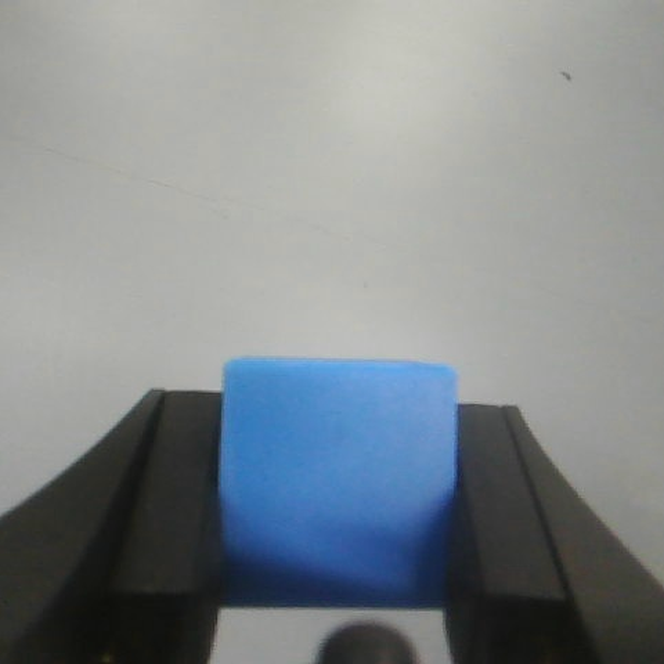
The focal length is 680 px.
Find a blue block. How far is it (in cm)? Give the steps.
Pixel: (339, 476)
Edge pixels: (336, 606), (339, 359)
Apparent span = √((339 - 336)² + (606 - 359)²) = 247 px
Actual span ≈ 3.6 cm
Distance from the camera = focal length × actual span / apparent span = 680 × 3.6 / 247 = 9.9 cm
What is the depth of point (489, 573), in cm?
7.7
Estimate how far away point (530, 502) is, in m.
0.09
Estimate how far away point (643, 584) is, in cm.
7.3
